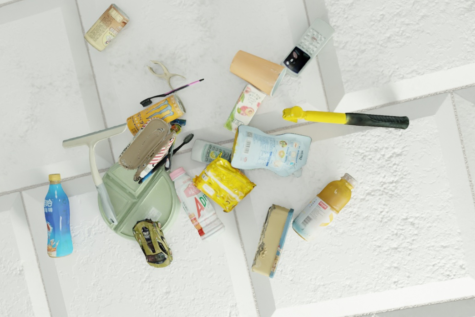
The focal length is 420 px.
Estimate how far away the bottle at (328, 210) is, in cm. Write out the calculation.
Edge pixels: (298, 235), (354, 179)
True span ≈ 19.3 cm
Span in pixels = √((354 - 298)² + (235 - 179)²) = 79 px
Depth = focal length × true span / span in pixels = 420 × 19.3 / 79 = 102.6 cm
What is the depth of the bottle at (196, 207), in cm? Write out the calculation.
Edge pixels: (176, 169), (213, 234)
True span ≈ 18.9 cm
Span in pixels = √((213 - 176)² + (234 - 169)²) = 75 px
Depth = focal length × true span / span in pixels = 420 × 18.9 / 75 = 105.8 cm
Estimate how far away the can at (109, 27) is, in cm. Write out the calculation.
Edge pixels: (121, 10), (90, 45)
True span ≈ 11.9 cm
Span in pixels = √((121 - 90)² + (45 - 10)²) = 47 px
Depth = focal length × true span / span in pixels = 420 × 11.9 / 47 = 106.3 cm
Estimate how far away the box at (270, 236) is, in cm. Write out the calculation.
Edge pixels: (282, 206), (260, 274)
True span ≈ 17.5 cm
Span in pixels = √((282 - 260)² + (274 - 206)²) = 71 px
Depth = focal length × true span / span in pixels = 420 × 17.5 / 71 = 103.5 cm
